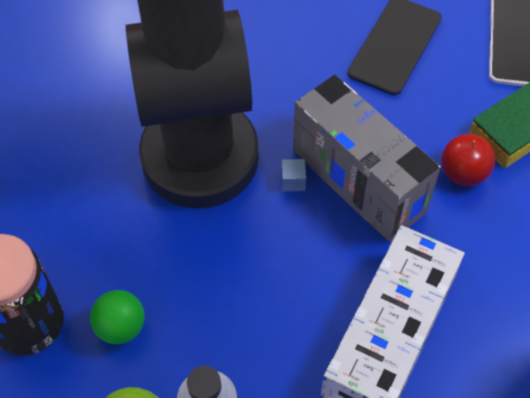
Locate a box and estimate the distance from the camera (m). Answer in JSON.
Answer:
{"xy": [363, 157], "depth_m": 0.969}

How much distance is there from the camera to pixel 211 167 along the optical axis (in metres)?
1.034

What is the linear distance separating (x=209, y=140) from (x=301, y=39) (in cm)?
26.7

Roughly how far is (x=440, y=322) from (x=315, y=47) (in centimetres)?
40.6

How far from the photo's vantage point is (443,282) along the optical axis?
3.038ft

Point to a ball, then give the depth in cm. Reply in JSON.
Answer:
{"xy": [117, 317], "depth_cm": 92.4}

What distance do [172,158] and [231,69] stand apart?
176 millimetres

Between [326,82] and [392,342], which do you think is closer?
[392,342]

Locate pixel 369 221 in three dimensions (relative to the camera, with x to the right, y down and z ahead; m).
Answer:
(0.120, 0.026, 1.036)

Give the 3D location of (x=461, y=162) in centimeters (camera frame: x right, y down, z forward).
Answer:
(22.3, -4.2, 102.4)

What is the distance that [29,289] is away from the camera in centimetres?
86.6

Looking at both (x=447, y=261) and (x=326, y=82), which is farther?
(x=326, y=82)

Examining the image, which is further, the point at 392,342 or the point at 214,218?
the point at 214,218

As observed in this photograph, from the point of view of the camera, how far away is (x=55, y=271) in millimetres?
1012

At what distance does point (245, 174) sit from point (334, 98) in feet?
0.440

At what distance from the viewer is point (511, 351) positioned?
959 mm

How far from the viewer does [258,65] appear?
1.162 m

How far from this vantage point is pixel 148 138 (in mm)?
1062

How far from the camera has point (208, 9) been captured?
84.4 cm
